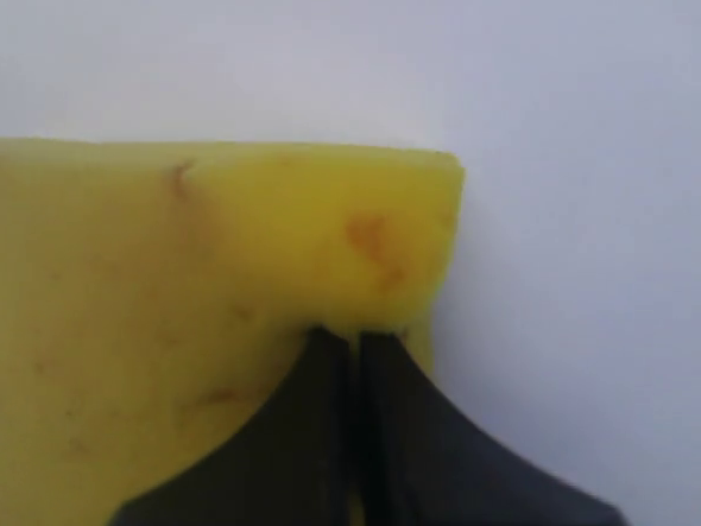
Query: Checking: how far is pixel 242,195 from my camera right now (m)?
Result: 0.118 metres
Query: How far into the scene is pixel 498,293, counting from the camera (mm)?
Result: 165 millimetres
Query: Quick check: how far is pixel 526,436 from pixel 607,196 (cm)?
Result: 7.6 centimetres
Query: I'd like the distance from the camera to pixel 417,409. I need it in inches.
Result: 3.3 inches
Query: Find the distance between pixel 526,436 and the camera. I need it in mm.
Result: 181 millimetres
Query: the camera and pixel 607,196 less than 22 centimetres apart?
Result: Yes
